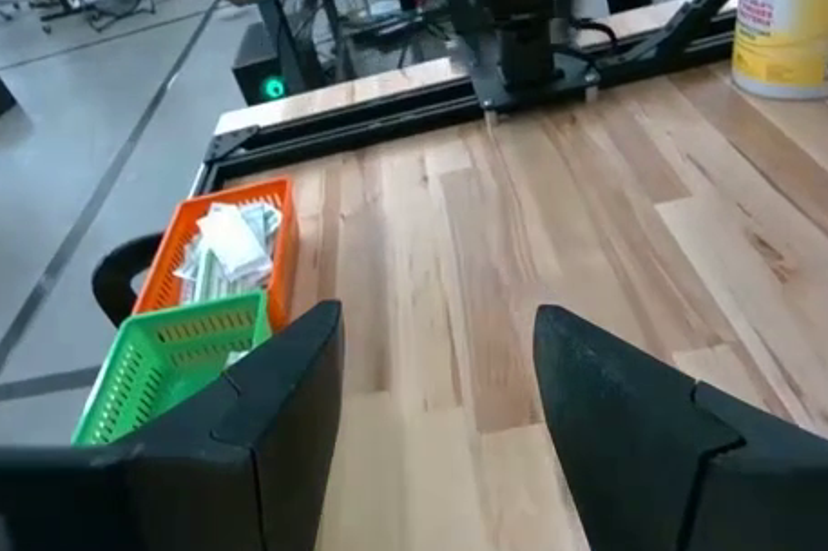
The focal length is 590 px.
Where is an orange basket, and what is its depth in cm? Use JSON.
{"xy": [270, 193], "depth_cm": 53.0}
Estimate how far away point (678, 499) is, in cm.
6.4
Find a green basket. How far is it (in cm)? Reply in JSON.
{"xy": [178, 341], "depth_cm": 43.3}
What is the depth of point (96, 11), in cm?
504.6
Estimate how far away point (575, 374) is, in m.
0.09
